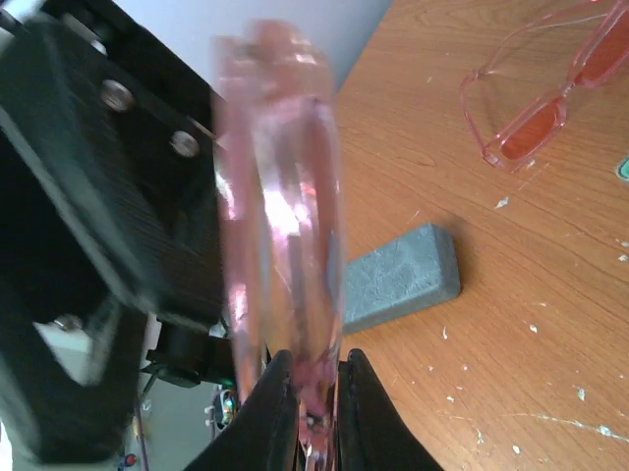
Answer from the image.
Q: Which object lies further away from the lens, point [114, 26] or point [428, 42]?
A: Point [428, 42].
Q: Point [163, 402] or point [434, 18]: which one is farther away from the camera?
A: Point [163, 402].
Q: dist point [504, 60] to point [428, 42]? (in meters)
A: 0.149 m.
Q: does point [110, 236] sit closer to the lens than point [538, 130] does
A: Yes.
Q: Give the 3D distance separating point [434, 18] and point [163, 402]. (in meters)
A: 0.842 m.
